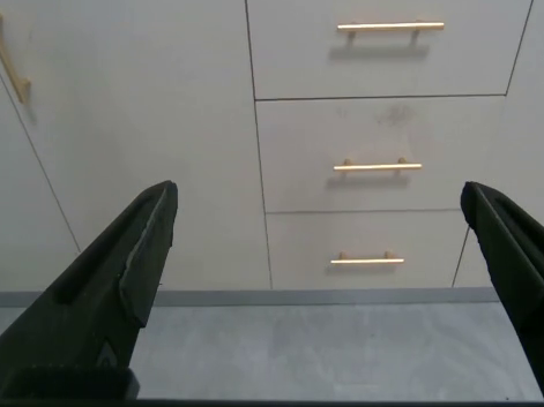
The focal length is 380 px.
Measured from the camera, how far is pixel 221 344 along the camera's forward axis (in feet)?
2.779

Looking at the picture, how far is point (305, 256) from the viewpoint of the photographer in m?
0.829

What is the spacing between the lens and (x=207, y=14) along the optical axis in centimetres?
54.7

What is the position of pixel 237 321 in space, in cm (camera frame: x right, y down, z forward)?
(-7.9, 27.4, 89.0)

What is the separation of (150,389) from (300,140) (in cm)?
58.3

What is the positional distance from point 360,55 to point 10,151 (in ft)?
2.061

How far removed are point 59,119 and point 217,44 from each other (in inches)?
12.01

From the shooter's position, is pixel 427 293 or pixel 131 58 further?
pixel 427 293

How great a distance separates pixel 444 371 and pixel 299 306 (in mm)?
342

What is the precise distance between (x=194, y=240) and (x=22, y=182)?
0.336 metres

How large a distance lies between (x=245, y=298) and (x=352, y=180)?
39.7cm

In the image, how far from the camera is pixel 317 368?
788 millimetres

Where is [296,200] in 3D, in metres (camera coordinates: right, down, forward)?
(0.049, -0.007, 0.738)

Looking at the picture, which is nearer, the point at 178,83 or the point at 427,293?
the point at 178,83

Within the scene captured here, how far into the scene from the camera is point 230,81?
603 millimetres

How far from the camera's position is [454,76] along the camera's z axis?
0.590 meters

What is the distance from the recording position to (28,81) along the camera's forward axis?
62.2cm

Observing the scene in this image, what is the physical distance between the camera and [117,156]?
2.277 ft

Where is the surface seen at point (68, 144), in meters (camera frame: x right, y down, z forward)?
(-0.355, -0.104, 0.686)

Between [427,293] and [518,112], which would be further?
[427,293]

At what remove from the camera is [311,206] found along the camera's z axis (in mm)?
747
